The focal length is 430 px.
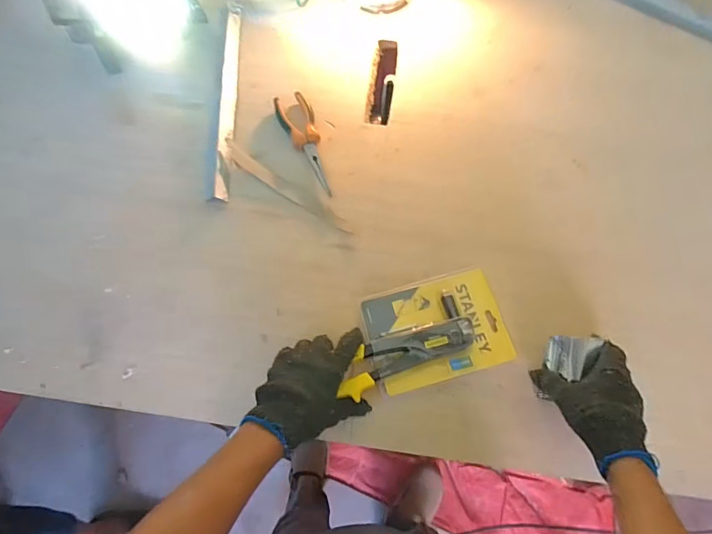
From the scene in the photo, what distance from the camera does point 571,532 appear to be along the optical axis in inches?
43.70

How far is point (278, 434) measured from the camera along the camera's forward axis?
432 mm

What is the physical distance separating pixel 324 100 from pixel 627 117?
47.6 cm

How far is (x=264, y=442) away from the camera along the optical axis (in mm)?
417

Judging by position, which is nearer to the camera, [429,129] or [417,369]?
[417,369]

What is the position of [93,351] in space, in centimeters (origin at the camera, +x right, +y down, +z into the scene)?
(-35.3, 11.4, 57.3)

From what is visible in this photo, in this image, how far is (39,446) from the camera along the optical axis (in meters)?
1.202

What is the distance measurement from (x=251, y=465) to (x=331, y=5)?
0.757m

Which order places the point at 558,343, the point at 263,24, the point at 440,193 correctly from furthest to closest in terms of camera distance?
the point at 263,24, the point at 440,193, the point at 558,343

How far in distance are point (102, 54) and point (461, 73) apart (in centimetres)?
58.6

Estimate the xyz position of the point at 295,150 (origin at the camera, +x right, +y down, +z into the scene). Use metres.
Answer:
(-0.094, -0.182, 0.665)

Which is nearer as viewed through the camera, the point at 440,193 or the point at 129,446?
the point at 440,193

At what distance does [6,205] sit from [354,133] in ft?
2.084

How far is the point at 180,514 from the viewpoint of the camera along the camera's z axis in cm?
33.1

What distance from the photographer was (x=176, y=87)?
70.1 cm

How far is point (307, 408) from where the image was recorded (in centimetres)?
46.9

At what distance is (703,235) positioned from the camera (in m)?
0.620

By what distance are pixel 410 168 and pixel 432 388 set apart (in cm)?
33.4

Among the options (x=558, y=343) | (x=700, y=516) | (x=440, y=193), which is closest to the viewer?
(x=558, y=343)

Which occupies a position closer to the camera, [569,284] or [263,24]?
[569,284]

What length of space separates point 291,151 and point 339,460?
912 mm

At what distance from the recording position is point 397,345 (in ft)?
1.816

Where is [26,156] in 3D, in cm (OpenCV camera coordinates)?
(-61.5, -20.7, 79.5)
